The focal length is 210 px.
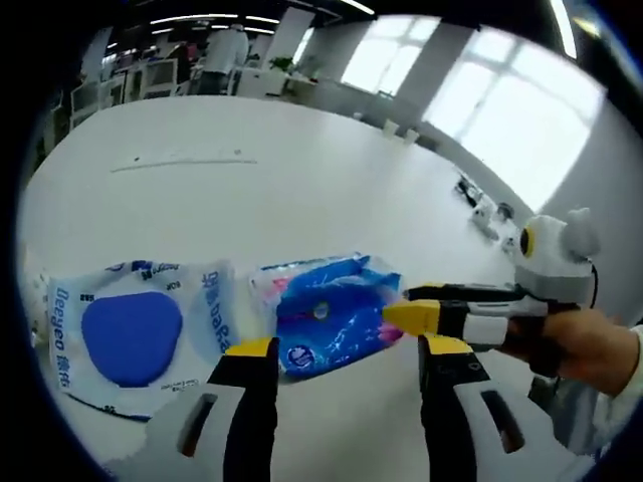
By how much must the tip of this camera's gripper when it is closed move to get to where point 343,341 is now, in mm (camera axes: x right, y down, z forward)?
(3, 30, 46)

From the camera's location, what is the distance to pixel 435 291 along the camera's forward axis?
0.199 m

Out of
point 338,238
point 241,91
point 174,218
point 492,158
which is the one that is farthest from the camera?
point 241,91

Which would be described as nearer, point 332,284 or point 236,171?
point 332,284

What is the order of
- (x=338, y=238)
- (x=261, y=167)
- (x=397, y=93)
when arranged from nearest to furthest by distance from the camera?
1. (x=338, y=238)
2. (x=261, y=167)
3. (x=397, y=93)

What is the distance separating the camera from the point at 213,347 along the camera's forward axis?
11.9cm

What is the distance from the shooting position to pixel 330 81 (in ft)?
5.023

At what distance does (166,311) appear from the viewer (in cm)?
11.6

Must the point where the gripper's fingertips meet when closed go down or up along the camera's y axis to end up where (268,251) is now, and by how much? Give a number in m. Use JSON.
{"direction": "up", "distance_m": 0.047}

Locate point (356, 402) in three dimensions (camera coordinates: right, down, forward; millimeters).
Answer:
(12, 127, 143)

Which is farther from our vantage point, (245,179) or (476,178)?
(476,178)

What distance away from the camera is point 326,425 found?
0.397 feet

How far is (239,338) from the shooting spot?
0.400 feet

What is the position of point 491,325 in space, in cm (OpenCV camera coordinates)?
(10.0, 5.2, 11.0)

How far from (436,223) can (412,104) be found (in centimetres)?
265.9

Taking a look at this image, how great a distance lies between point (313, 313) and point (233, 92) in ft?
9.904

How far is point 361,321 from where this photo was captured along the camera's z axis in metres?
0.190

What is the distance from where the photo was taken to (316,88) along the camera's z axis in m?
1.534

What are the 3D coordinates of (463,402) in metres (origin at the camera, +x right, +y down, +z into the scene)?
(0.043, 0.055, 0.051)

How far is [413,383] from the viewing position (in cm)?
17.2

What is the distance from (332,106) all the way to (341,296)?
2056 mm

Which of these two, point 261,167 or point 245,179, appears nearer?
point 245,179

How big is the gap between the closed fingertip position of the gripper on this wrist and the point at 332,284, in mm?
56

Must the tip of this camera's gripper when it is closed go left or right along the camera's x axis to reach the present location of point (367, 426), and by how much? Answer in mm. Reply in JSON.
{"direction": "right", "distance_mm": 23}

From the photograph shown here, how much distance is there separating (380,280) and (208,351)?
0.540 ft

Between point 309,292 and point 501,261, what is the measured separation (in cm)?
59.4

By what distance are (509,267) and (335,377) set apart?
62.8 cm
